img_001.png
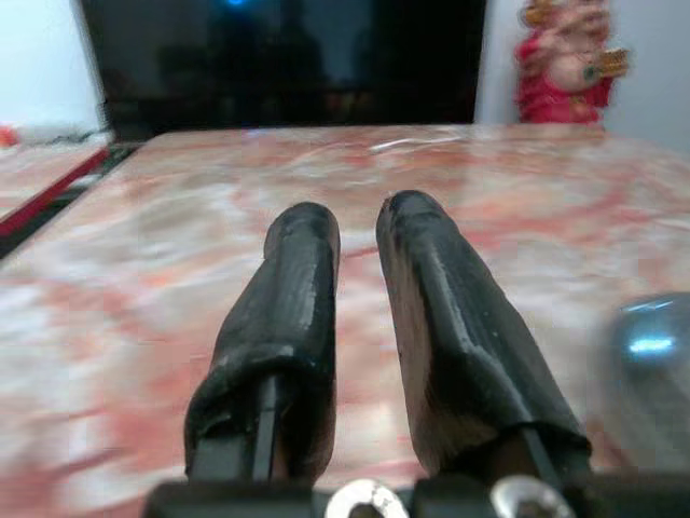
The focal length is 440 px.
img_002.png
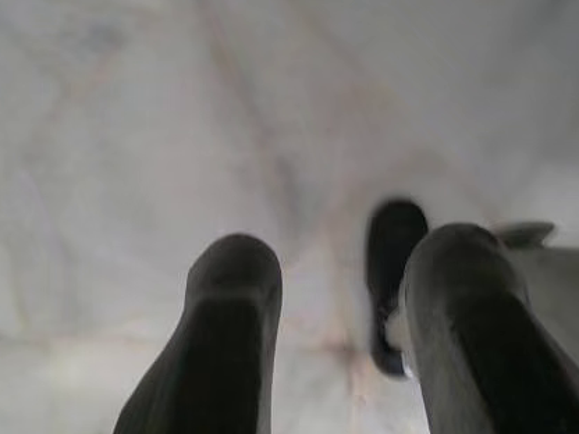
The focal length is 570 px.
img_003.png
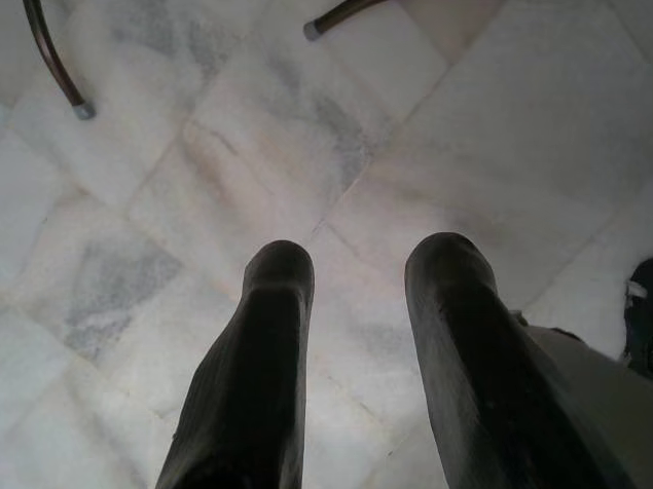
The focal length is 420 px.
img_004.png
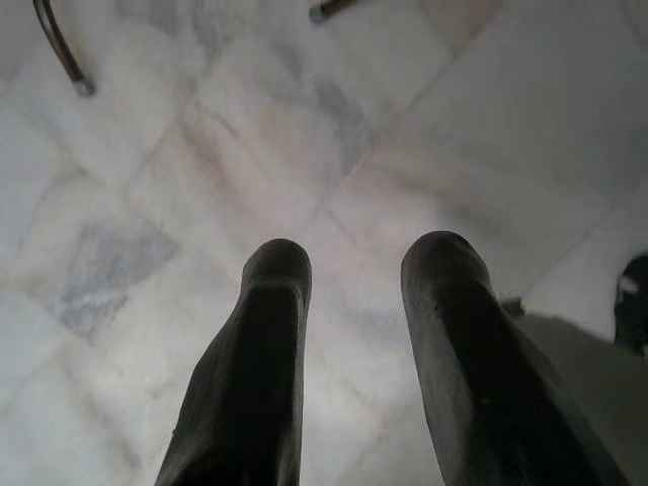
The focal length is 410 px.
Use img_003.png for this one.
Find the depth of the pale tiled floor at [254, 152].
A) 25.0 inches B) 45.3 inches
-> A)
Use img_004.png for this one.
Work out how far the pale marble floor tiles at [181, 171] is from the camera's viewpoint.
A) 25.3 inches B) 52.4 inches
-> A)
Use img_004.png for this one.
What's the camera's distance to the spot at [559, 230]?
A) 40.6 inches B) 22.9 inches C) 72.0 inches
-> B)
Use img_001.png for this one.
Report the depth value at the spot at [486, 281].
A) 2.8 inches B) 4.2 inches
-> A)
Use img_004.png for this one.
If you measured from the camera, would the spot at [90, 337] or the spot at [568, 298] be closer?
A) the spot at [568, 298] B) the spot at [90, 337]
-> A)
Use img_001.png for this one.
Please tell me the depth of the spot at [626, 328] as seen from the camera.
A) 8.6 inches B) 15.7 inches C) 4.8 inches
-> A)
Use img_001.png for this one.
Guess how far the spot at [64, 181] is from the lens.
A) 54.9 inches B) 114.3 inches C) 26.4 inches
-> C)
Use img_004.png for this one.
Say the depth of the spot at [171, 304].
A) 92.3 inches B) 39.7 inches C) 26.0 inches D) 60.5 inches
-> C)
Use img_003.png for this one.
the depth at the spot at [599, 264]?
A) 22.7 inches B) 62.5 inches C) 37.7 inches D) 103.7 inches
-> A)
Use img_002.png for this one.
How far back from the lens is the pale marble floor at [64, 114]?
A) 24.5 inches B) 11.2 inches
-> A)
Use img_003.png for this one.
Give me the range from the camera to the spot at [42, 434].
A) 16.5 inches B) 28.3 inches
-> B)
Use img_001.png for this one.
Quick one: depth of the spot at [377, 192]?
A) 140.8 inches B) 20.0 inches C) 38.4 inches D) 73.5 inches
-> B)
